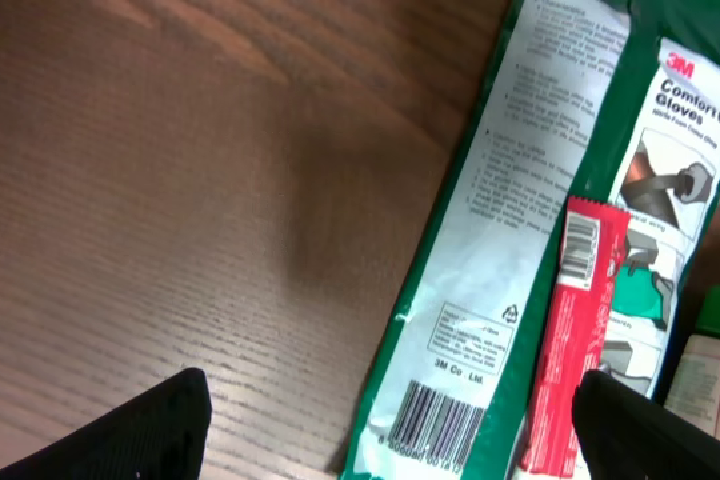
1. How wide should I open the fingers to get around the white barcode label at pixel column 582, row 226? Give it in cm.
1.5 cm.
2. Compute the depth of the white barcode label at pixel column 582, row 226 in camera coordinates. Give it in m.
0.195 m.
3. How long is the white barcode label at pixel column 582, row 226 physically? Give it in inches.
1.2 in.
